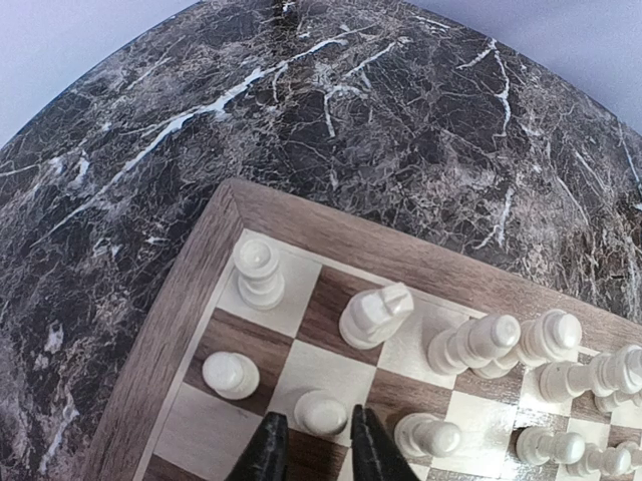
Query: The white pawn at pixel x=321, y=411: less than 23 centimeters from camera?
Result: Yes
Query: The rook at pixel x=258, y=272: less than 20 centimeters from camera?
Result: Yes
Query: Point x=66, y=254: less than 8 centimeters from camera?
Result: No
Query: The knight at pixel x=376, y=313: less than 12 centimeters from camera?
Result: Yes
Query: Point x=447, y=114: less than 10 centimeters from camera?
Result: No
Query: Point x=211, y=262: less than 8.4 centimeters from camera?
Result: No
